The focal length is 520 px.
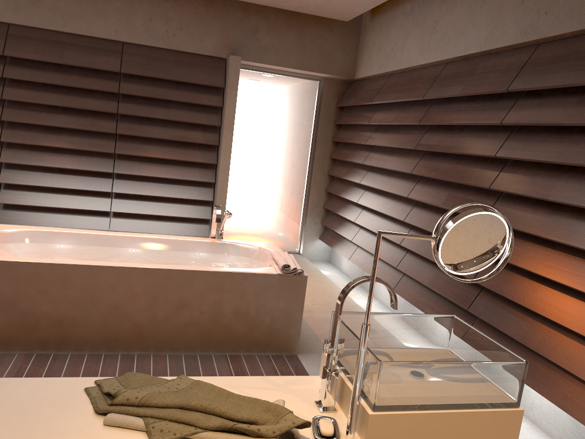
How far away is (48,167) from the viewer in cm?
494

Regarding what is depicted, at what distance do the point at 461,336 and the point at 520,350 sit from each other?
4.86 ft

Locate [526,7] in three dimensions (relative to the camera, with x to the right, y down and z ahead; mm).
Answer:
(1349, -1222, 2996)

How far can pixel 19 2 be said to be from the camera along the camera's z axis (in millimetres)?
4622

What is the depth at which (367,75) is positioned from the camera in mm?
5193

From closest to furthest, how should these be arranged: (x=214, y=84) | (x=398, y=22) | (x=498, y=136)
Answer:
(x=498, y=136), (x=398, y=22), (x=214, y=84)

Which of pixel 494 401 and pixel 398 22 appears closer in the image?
pixel 494 401

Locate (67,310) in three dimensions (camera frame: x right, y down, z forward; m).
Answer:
(-1.20, 0.49, 2.78)

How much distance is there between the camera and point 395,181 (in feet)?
14.3

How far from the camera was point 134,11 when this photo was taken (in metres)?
4.87

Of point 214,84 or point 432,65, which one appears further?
point 214,84

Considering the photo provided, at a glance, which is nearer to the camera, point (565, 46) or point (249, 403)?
point (249, 403)

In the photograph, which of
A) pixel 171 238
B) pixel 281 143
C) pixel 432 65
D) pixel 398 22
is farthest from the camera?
pixel 281 143

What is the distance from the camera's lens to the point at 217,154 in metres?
5.31

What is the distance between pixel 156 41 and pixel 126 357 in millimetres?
3259

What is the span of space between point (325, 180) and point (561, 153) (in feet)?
11.4

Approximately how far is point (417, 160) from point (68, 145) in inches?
125

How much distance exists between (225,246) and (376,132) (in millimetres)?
1952

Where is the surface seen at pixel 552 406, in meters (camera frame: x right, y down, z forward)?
(1.36, 0.98, 2.71)

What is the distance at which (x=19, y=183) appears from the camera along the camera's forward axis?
481 cm

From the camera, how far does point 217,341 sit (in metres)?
3.03

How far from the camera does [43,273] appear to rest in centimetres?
272

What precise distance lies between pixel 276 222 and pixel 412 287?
89.3 inches
